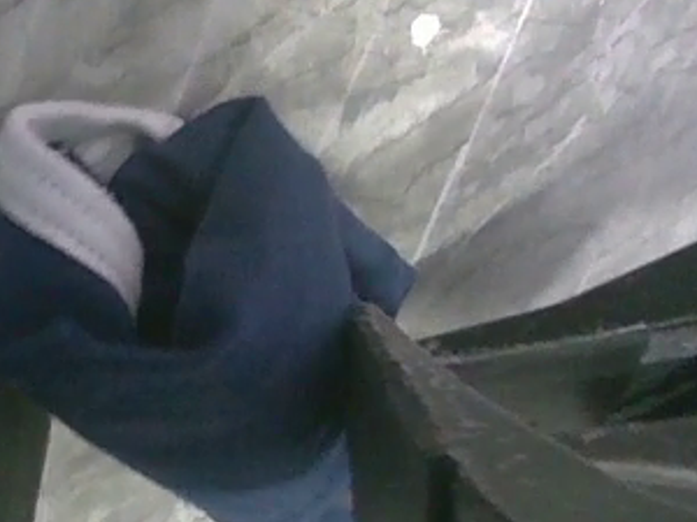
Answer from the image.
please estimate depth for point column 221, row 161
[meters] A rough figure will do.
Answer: 0.14 meters
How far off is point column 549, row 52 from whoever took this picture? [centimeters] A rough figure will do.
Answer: 21 centimeters
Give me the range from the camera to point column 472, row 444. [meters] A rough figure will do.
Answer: 0.09 meters
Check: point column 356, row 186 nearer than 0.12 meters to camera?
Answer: no
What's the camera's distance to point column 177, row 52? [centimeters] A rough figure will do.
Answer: 14 centimeters
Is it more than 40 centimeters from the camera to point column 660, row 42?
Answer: no
